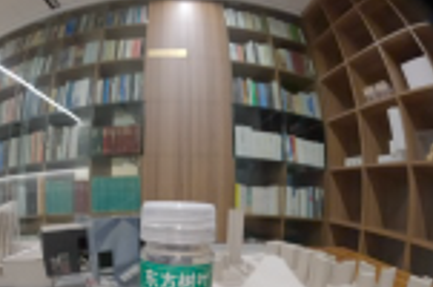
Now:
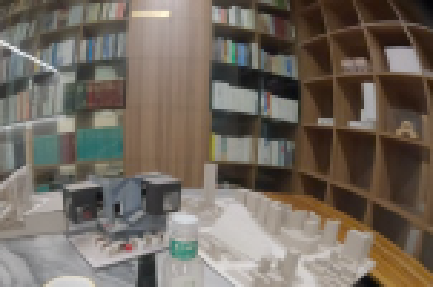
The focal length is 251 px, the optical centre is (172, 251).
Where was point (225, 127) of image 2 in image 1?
[249, 177]
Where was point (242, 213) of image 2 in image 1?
[279, 269]
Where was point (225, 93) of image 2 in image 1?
[247, 138]
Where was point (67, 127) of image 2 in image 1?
[82, 175]
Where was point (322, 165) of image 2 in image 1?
[352, 211]
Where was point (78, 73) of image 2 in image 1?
[94, 115]
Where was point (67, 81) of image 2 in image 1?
[82, 124]
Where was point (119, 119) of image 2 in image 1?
[137, 168]
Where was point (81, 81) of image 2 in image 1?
[97, 125]
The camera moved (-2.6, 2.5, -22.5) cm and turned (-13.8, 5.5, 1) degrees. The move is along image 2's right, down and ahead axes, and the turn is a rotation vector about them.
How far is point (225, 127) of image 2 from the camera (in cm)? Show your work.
In image 1: (249, 177)
Lens distortion: too large to triangulate
Depth by eye ≈ 231.9 cm
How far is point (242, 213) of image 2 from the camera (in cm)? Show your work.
In image 1: (279, 269)
Lens distortion: too large to triangulate
Depth by eye ≈ 79.5 cm
